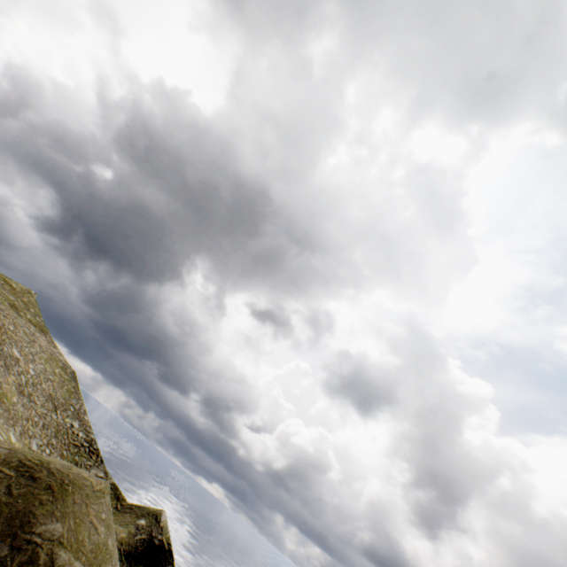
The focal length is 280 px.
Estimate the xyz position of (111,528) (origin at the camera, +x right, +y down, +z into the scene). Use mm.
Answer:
(-10988, 15621, 18078)

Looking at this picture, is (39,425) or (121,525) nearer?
(121,525)

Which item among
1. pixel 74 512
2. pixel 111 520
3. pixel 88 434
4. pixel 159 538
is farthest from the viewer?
pixel 88 434

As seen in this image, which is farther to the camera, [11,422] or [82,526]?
[11,422]

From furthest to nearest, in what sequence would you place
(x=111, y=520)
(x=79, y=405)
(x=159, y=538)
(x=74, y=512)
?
(x=79, y=405)
(x=159, y=538)
(x=111, y=520)
(x=74, y=512)

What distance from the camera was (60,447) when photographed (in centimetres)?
3597

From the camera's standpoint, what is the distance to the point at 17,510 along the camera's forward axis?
13930 mm

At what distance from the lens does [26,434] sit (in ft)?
104

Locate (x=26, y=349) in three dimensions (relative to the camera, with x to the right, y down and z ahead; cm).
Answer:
(-3592, 921, 3956)

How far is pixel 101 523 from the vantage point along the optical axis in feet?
56.8

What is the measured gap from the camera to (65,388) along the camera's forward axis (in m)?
44.7

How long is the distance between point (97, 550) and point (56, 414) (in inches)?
1196

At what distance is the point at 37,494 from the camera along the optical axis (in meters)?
15.0

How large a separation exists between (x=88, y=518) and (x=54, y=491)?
2.73 metres

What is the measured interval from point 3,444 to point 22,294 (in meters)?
57.0

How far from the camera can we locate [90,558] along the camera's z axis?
15.5 m

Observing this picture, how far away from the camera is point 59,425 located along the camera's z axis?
38031 millimetres

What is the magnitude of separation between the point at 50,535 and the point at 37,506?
62.6 inches

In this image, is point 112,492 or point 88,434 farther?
point 88,434

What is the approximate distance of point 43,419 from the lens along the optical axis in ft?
117

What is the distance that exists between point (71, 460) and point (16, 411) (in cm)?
1013

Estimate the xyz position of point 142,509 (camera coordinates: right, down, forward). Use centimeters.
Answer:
(-1713, 2745, 3438)

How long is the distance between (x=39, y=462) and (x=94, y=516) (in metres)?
4.72
